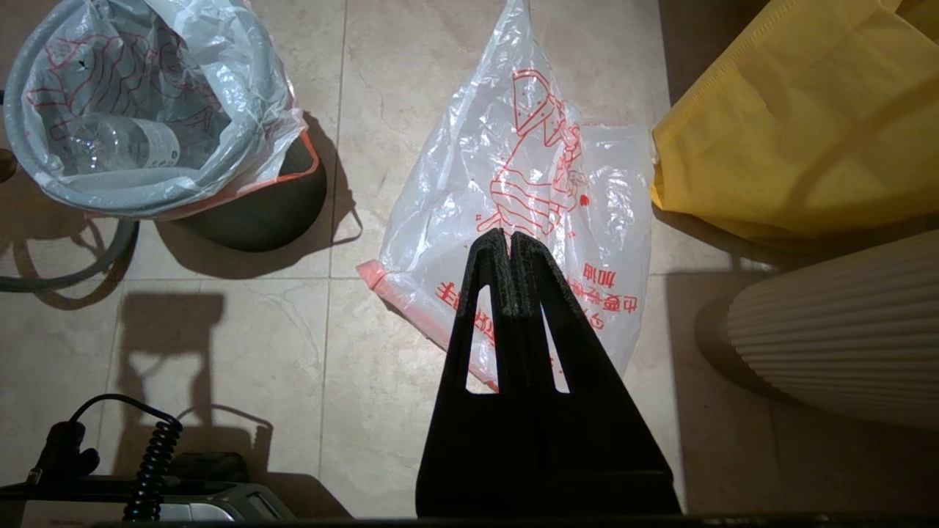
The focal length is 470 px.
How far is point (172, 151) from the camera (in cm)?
54.1
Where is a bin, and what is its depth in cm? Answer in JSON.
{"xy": [250, 213], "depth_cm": 54.9}
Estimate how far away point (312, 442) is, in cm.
62.7
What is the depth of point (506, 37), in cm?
60.4
